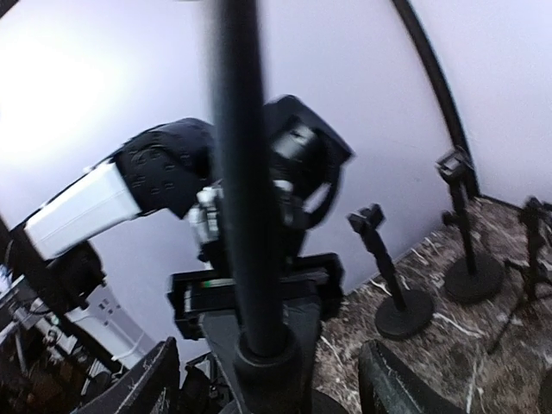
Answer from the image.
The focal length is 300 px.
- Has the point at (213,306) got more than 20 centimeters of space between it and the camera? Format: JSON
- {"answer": false}
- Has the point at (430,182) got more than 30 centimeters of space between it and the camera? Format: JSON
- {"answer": true}
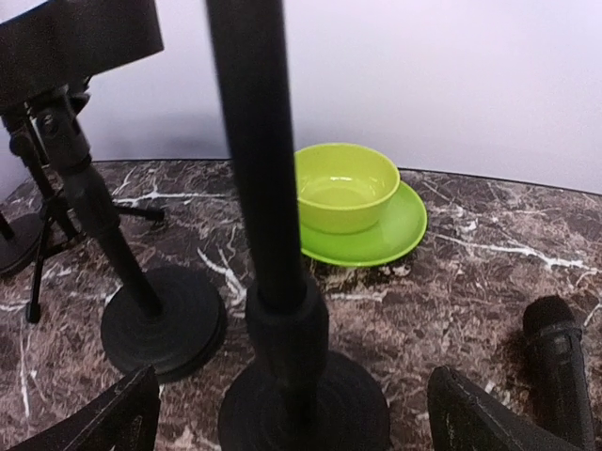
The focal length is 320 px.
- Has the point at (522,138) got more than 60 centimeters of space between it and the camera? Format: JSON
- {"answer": false}
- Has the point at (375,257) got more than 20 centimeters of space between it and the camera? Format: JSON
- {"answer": true}
